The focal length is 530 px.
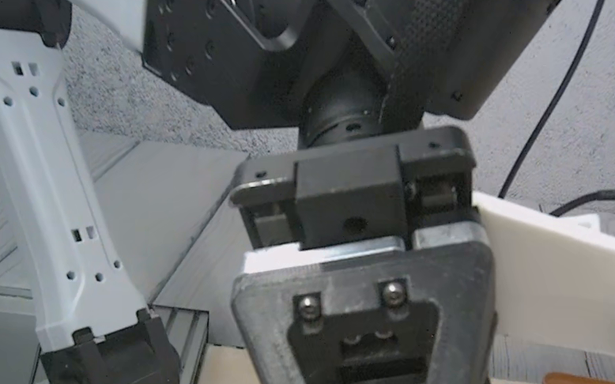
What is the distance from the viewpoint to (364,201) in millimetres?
137

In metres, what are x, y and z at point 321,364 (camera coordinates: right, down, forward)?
(0.004, 0.043, 0.134)

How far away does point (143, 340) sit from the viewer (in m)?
0.401

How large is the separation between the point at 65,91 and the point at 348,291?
13.45 inches

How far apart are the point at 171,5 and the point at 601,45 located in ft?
2.053

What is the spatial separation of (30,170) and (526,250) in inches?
13.42

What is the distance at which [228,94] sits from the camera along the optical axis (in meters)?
0.244

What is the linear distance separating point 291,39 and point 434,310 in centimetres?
13.3

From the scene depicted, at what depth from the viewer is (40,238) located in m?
0.383

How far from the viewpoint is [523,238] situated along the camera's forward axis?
0.140 meters

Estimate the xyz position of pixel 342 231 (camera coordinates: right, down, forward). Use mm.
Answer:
(10, 11, 141)

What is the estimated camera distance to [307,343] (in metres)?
0.131

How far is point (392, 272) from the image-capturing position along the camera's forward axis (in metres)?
0.128

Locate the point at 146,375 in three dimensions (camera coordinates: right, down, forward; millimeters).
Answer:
(-116, 127, 383)

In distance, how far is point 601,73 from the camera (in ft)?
2.329

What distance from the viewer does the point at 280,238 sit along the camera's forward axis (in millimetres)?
150
